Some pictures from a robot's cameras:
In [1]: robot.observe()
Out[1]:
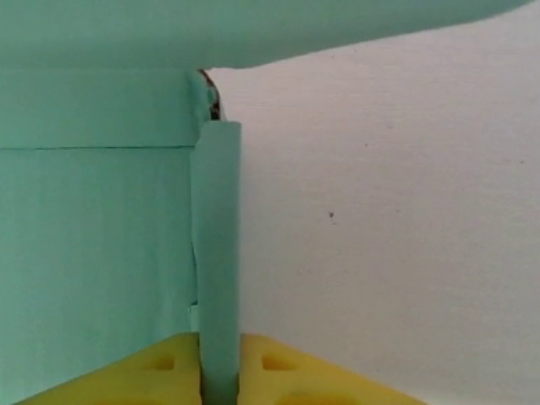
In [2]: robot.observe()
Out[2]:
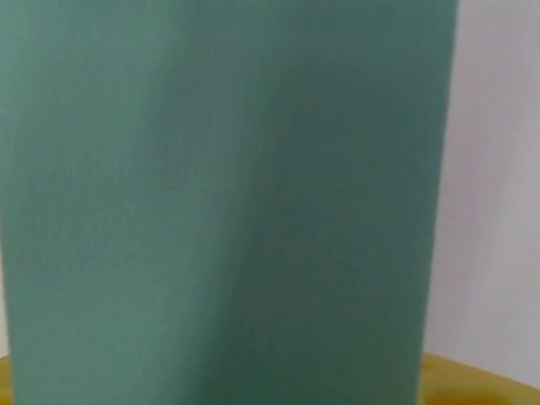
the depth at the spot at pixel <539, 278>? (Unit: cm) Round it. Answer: 21 cm
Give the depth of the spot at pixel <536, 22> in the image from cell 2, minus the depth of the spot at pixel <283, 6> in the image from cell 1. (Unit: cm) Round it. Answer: 7 cm
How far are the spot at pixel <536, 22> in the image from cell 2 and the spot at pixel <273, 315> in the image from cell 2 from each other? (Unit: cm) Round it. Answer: 16 cm
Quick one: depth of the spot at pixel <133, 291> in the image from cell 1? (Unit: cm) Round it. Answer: 11 cm
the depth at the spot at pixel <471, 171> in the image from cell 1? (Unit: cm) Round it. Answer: 11 cm
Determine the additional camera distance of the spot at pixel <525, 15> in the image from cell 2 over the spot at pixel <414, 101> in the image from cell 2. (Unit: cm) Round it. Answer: 12 cm
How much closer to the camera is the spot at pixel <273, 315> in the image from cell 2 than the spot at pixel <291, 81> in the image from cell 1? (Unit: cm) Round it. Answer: 5 cm
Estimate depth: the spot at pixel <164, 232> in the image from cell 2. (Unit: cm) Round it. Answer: 5 cm
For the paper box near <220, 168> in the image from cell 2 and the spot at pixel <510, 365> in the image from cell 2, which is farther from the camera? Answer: the spot at pixel <510, 365> in the image from cell 2
